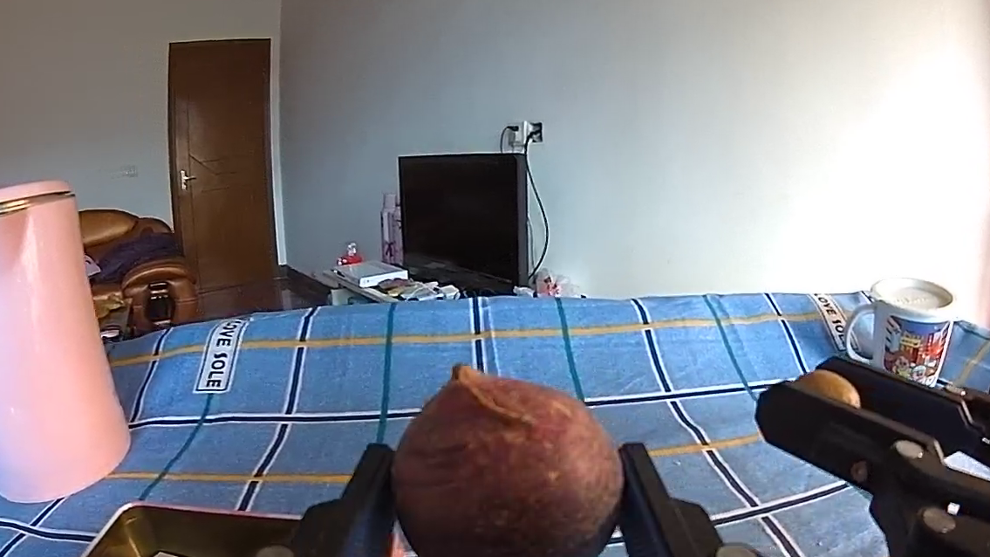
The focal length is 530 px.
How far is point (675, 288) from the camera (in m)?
1.497
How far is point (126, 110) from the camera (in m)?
3.057
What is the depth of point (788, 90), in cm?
108.9
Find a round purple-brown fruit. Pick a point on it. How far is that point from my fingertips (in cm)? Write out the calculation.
Where the fingertips would meet: at (503, 459), depth ≈ 13.1 cm
Round purple-brown fruit: at (508, 477), depth ≈ 8.9 cm
Ahead = object depth - fingertip depth = 8.9 - 13.1 = -4.2 cm
Right of the fingertips ≈ 0.1 cm
Down from the fingertips ≈ -0.8 cm
Total distance = √(ahead² + right² + down²) = √((-4.2)² + 0.1² + (-0.8)²) = 4.3 cm
